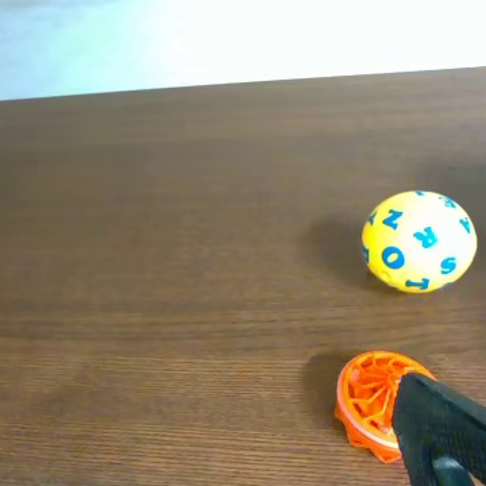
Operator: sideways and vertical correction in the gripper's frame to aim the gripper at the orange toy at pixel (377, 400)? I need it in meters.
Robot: right: 0.092, then down: 0.092
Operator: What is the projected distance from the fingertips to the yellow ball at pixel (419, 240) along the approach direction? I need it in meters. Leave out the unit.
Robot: 0.160
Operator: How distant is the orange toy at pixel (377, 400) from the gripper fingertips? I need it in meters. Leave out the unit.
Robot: 0.158
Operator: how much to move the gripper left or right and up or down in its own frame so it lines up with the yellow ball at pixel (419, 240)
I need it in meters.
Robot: right: 0.133, then down: 0.038
